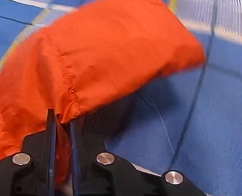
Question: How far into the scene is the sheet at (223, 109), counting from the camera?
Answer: 14.4 centimeters

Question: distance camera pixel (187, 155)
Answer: 13.6 centimeters

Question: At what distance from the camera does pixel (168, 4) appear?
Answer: 19.5 centimeters

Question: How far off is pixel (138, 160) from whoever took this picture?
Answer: 14.0 centimeters

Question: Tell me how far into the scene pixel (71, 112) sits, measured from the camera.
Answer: 10.8 centimeters

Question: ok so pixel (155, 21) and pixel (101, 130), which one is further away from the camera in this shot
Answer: Pixel (101, 130)

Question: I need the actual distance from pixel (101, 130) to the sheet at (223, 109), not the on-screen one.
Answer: 8.7 centimeters

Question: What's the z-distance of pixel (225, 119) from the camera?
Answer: 14.1 centimeters

